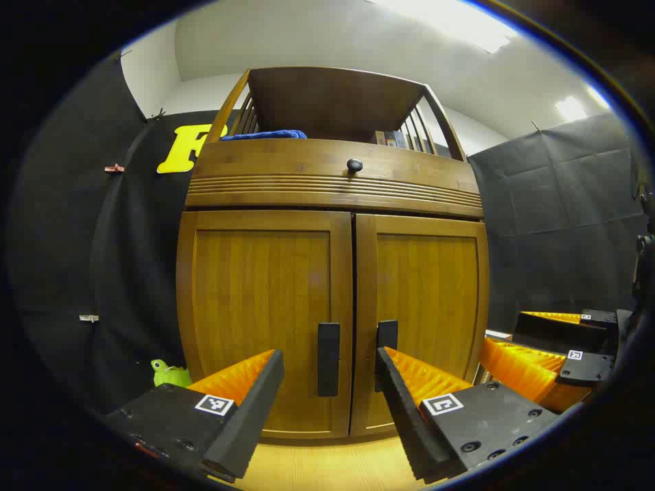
Input: What depth does the camera see pixel column 385, row 337 at? (in cm)
Output: 29.8 centimeters
Input: Judging by depth only, is the blue cloth @ column 265, row 135 nearer to the viewer than the round knob @ column 355, row 165? Write 1 for yes and 0 for no.
Output: 0
Input: Give me the depth of the green toy @ column 169, row 374. (in cm)
Output: 32.5 centimeters
